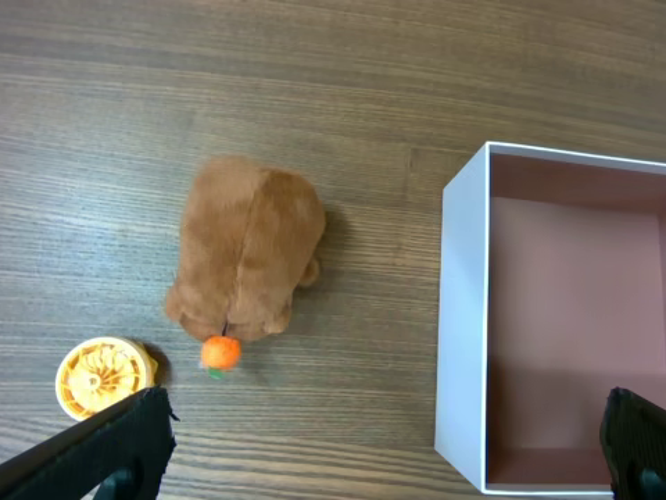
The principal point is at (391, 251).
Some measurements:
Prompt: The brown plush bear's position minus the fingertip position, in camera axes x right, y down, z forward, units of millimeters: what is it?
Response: (-69, -51, 139)

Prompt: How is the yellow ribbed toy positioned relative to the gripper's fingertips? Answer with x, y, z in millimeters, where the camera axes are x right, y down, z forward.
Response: (-167, 36, 169)

